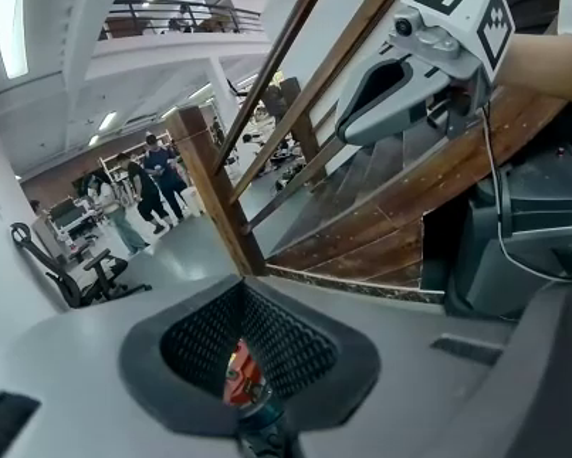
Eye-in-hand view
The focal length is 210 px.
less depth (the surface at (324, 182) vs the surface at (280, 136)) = the surface at (280, 136)
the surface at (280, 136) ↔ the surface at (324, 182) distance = 1.52 m
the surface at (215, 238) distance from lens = 2.36 m
